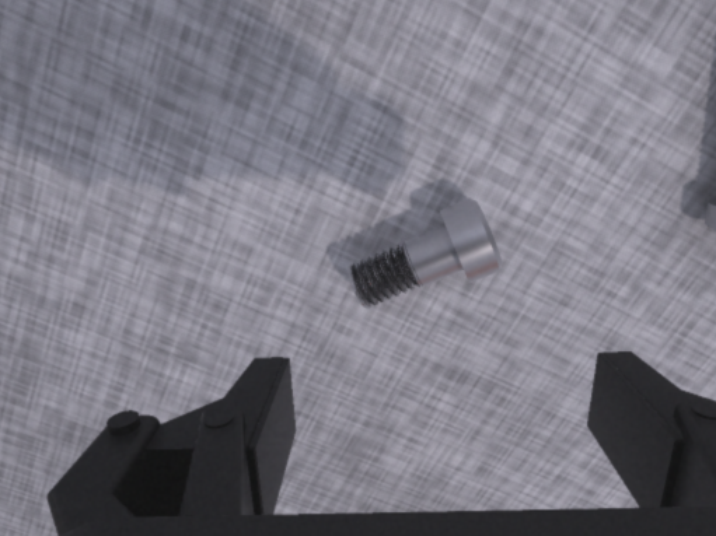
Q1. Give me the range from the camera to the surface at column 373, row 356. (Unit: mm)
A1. 223 mm

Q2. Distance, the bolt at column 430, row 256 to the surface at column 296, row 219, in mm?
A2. 61 mm

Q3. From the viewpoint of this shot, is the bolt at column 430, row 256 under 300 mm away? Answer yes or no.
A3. yes

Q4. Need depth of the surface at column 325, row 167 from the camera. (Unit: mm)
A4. 195 mm

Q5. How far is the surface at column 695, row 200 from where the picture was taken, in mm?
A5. 189 mm

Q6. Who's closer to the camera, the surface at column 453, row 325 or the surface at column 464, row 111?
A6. the surface at column 464, row 111

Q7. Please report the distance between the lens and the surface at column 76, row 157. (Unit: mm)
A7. 200 mm

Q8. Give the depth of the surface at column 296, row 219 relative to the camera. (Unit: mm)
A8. 203 mm

